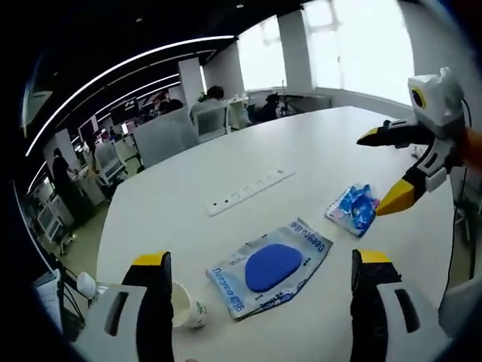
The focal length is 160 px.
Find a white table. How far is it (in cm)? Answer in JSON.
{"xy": [324, 151], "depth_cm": 59.7}
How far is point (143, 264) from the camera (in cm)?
7.3
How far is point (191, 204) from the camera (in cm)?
44.7
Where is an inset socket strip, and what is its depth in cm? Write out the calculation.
Pixel: (250, 191)
Opposite edges: (206, 211), (288, 171)
Apparent size = √((288 − 206)² + (211 − 171)²) = 91 px
Real size ≈ 27.7 cm
Distance = focal length × real size ÷ apparent size = 160 × 27.7 ÷ 91 = 48.7 cm
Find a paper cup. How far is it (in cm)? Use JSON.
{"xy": [184, 308], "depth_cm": 18.6}
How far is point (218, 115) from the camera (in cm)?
161.4
